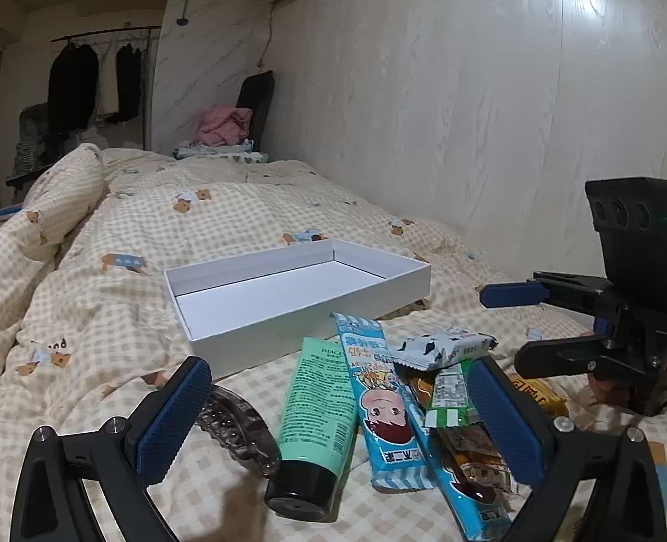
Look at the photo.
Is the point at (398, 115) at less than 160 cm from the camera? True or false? True.
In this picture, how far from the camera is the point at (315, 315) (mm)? I'd say 252 mm.
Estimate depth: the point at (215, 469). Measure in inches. About 5.1 in.
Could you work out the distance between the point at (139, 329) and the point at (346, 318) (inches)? Roughly 8.0 in in a straight line.
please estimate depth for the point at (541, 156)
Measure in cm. Roughly 56.5 cm.
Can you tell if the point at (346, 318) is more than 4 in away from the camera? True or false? True.
